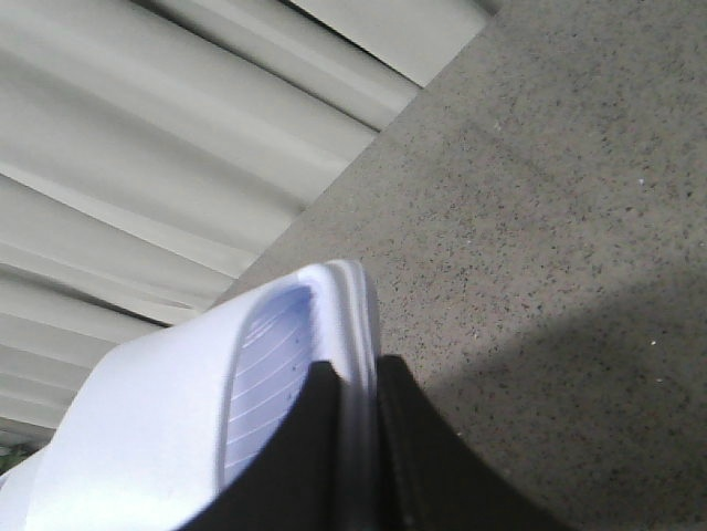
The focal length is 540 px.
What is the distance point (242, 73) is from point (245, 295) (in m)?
0.450

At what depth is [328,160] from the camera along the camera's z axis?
64.9cm

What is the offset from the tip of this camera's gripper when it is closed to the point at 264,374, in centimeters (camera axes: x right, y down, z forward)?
(-3.1, 0.7, 5.7)

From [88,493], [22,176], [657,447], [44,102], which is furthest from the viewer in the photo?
[22,176]

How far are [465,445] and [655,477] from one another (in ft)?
0.652

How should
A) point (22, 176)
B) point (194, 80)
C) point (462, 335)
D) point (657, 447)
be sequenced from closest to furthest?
1. point (657, 447)
2. point (462, 335)
3. point (194, 80)
4. point (22, 176)

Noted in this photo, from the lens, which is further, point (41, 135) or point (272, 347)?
point (41, 135)

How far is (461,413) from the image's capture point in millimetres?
339

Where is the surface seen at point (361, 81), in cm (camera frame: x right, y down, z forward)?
(0.4, -17.9, 56.2)

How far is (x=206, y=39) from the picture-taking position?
55.3 cm

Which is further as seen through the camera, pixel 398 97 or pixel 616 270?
pixel 398 97

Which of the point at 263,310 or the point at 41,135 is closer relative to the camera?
the point at 263,310

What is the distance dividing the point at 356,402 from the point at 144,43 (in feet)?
1.772

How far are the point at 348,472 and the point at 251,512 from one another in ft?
0.048

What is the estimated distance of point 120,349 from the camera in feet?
0.657

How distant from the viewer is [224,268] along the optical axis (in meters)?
0.830

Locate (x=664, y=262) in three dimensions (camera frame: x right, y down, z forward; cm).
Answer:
(14.9, 0.4, 26.5)

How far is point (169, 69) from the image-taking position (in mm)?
556

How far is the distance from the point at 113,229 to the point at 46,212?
84 mm

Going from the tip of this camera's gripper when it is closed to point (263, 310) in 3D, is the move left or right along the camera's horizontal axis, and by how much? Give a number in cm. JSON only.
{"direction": "left", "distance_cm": 3.0}

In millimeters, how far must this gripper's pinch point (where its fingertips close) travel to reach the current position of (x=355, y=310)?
20

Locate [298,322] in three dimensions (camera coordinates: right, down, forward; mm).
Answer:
(-18, 21, 168)

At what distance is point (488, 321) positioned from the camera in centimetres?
35.0

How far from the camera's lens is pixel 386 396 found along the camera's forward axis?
0.094m

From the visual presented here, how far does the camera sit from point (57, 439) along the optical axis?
18.1 centimetres

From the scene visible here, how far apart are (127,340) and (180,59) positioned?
2.108 feet

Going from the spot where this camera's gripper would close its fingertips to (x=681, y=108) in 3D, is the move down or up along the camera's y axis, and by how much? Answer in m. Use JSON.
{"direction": "up", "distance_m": 0.109}
